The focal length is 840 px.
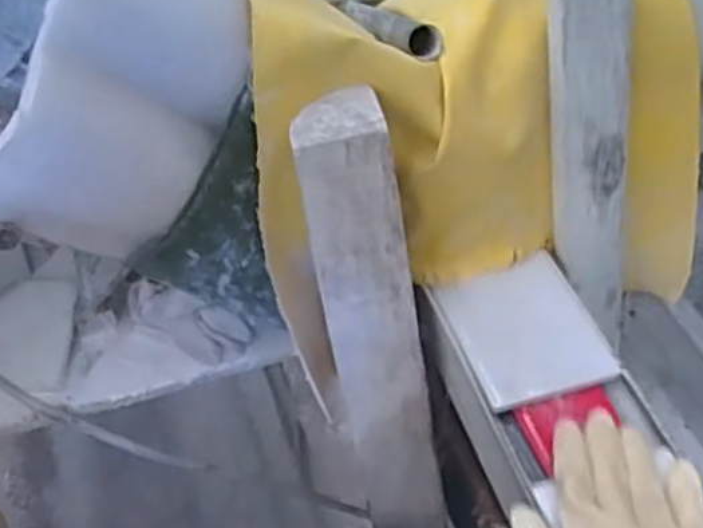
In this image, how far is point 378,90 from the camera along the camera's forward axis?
58.5cm

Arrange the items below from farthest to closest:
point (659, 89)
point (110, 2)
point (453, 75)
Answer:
point (659, 89) > point (453, 75) > point (110, 2)

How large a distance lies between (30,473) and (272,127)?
1057mm

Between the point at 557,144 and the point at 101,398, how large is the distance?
0.422 metres

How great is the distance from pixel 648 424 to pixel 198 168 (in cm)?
36.6

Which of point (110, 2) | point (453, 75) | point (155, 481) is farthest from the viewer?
point (155, 481)

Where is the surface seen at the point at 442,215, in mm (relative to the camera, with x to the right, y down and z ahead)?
(65, -38, 635)

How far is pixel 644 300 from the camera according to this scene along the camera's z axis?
5.444 ft

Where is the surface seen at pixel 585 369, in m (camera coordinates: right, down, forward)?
(0.167, 0.074, 0.643)

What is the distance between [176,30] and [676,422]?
0.700m

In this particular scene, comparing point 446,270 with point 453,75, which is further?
point 446,270

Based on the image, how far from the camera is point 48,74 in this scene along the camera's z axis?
46.3 centimetres

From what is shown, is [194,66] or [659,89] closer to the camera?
[194,66]

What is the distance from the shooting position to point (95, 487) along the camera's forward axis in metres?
1.404

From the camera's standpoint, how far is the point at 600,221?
0.693 m

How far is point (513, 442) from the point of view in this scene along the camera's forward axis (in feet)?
2.047

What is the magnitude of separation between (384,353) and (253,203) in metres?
0.156

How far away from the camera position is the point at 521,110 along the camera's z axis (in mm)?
619

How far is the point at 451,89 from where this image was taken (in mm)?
593

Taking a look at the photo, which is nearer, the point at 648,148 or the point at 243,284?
the point at 243,284

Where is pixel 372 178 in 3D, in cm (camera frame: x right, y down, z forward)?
(1.3, -5.7, 56.0)

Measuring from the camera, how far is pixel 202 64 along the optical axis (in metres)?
0.535

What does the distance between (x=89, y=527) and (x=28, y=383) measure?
2.575 ft
